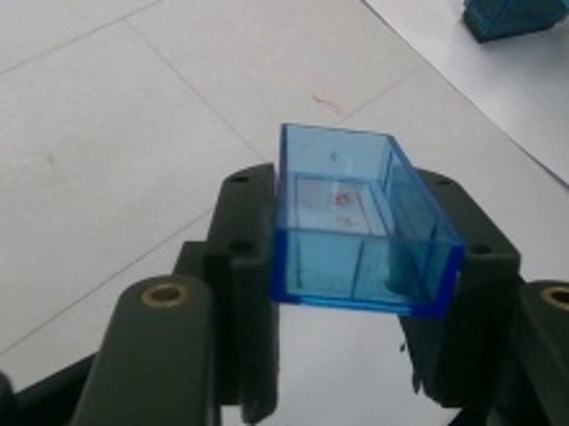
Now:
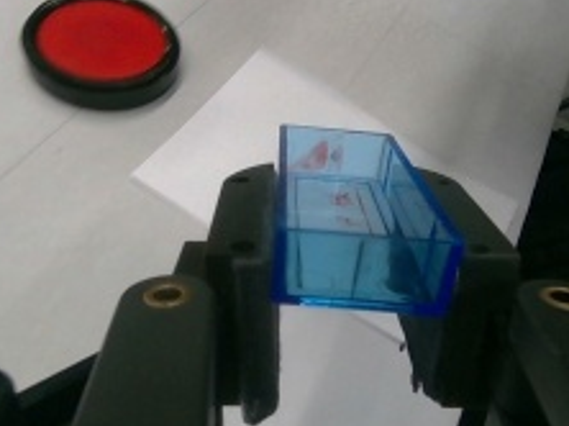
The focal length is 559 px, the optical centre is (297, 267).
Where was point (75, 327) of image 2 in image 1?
[287, 80]
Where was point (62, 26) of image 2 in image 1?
out of view
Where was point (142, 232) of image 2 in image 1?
[353, 31]
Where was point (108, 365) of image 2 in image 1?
on the gripper
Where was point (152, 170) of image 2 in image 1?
out of view
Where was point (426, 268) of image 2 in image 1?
on the gripper
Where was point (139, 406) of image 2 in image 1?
on the gripper
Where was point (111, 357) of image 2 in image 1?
on the gripper
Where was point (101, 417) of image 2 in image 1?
on the gripper
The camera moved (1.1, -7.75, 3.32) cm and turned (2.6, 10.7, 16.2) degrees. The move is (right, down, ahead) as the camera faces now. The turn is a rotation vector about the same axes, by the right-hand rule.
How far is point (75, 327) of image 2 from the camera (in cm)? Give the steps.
Same point in image 1: (287, 80)
Lens distortion: small
With the camera's turn undone = (287, 80) rotated by (-2.6, -10.7, -16.2) degrees = (134, 128)
Shift in y = 128 - 327 = -199 px
Pixels from centre = 128 - 267 = -139 px
Depth = (focal length * move down - pixels from centre * move ahead) / shift = (559 * (-7.75) - (-139) * 3.32) / (-199) = (-4332.25 - (-461.48)) / (-199) = -3870.77 / (-199) = 19.5 cm
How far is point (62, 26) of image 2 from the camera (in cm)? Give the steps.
Same point in image 1: out of view, so can't triangulate
Depth by eye ~ 25.1 cm
